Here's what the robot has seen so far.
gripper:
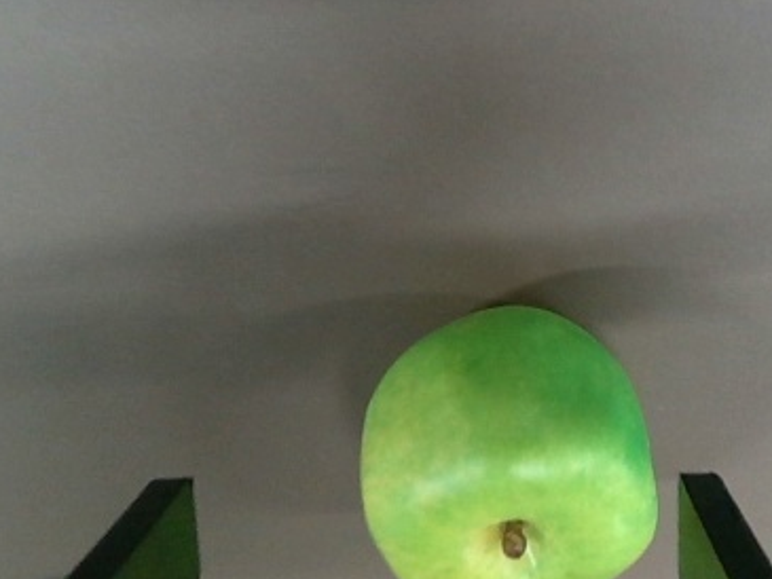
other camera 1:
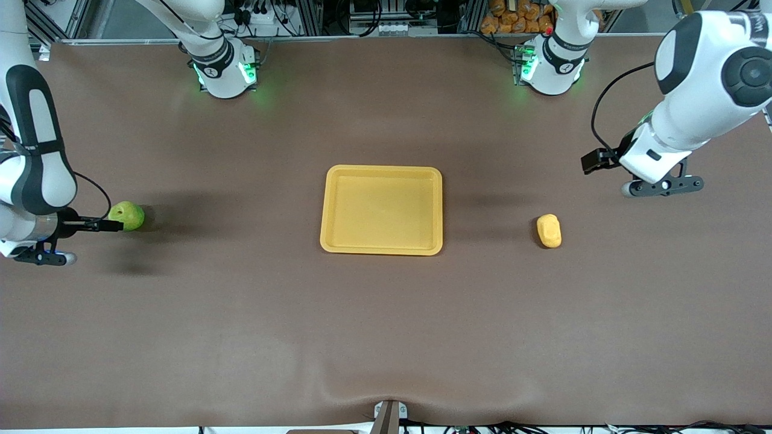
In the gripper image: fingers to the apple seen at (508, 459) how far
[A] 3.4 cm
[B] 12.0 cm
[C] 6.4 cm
[A] 3.4 cm

